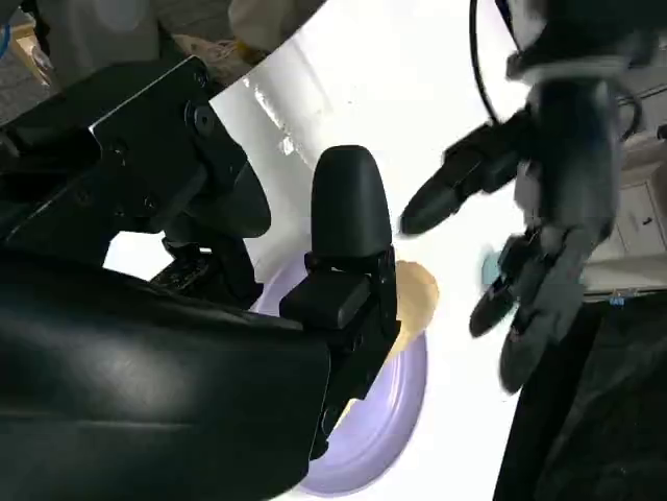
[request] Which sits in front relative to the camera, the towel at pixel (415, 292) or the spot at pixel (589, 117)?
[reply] The spot at pixel (589, 117)
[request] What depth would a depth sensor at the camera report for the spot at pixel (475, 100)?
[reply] 56.4 cm
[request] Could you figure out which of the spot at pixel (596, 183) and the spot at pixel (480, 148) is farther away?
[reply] The spot at pixel (480, 148)
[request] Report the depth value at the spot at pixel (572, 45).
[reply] 18.9 cm
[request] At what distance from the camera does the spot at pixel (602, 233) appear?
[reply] 21.4 cm
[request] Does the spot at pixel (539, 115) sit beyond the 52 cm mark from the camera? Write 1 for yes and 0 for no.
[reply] 0
